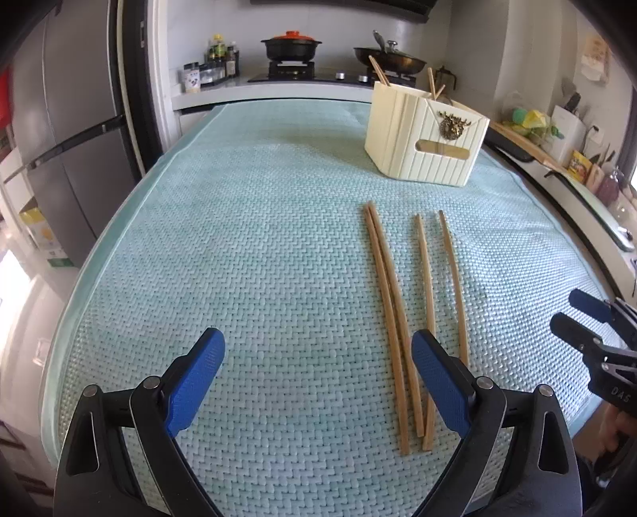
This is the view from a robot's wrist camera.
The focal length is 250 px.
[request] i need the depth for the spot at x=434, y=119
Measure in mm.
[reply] 248mm.
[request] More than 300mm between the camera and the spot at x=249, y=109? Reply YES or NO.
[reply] YES.
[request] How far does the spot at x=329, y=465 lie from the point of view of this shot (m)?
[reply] 0.103m.
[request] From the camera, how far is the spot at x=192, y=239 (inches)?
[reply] 8.6in.
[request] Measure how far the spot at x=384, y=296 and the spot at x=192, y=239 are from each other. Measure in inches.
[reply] 7.2in.
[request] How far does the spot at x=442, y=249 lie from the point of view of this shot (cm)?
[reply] 22.6cm.
